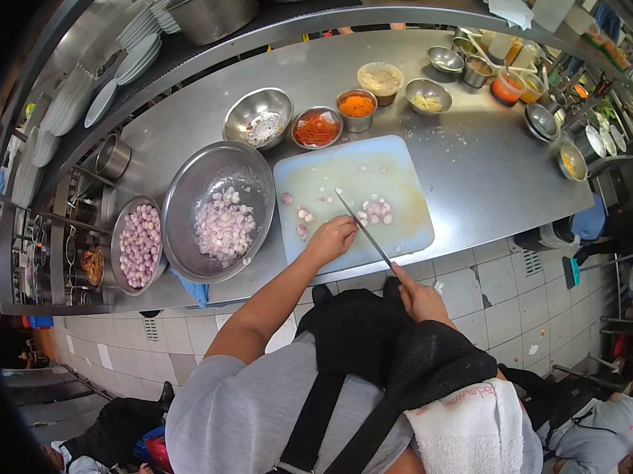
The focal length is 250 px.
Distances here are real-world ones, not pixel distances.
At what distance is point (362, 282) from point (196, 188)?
3.534 feet

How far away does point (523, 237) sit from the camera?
48.89 inches

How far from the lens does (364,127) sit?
2.256 feet

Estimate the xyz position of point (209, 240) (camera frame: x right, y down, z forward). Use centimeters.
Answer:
(-31.8, 1.2, 67.3)

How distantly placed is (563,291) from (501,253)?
0.759m

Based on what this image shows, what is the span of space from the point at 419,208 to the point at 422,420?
1.758 feet

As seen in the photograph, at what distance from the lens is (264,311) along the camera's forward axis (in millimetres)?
416

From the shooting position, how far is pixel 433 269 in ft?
4.449

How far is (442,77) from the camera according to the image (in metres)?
0.712

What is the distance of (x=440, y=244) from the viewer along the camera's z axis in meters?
0.596

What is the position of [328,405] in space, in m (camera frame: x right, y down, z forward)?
(0.005, 0.149, 0.178)

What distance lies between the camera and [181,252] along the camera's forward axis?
0.631 meters

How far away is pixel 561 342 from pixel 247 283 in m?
2.321

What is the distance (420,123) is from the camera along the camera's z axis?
0.669 meters

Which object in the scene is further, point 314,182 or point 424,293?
point 314,182

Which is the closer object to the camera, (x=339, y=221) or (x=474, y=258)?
(x=339, y=221)

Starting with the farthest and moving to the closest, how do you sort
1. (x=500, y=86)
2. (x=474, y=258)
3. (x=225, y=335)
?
(x=474, y=258) > (x=500, y=86) > (x=225, y=335)

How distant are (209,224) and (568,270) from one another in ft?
7.479

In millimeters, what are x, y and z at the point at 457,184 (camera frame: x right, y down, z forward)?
(411, -156, 618)

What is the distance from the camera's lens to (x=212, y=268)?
0.689 meters

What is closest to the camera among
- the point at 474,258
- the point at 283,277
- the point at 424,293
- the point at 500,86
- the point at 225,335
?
the point at 225,335

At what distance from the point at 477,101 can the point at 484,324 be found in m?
1.336

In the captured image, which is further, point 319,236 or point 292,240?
point 292,240
